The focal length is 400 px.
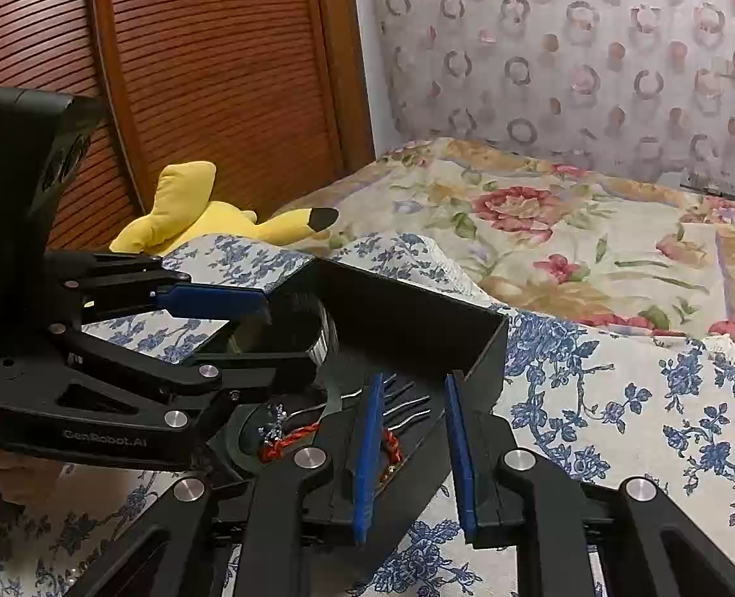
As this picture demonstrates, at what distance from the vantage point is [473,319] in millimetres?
185

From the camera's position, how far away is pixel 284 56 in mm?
1019

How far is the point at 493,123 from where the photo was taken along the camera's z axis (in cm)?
184.5

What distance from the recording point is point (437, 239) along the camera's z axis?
2.942 feet

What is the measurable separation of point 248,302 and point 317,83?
46.83 inches

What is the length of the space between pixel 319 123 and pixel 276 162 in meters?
0.224

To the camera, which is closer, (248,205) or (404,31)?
(248,205)

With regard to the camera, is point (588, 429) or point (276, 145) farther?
point (276, 145)

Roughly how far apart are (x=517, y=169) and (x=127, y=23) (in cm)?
121.1

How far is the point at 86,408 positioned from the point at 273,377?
7.3 cm

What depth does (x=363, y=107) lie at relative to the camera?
2.011 metres

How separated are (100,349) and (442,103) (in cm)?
217.5

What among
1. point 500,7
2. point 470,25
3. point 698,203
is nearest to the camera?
point 698,203

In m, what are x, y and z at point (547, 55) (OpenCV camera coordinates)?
(0.816, -1.149, 1.474)

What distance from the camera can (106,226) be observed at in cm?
78.1

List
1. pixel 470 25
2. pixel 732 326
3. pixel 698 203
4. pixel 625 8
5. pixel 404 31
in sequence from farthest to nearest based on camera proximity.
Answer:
pixel 404 31 > pixel 470 25 > pixel 625 8 > pixel 698 203 > pixel 732 326

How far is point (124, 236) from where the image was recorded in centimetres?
56.8

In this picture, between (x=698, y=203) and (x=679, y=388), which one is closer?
(x=679, y=388)

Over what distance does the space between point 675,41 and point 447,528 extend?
6.512 feet

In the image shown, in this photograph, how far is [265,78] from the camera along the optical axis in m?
0.991

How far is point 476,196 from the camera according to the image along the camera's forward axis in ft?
3.504

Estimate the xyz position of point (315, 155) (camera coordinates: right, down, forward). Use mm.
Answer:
(-181, -471, 1256)

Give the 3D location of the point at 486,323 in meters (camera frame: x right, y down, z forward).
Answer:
(0.056, 0.012, 0.181)
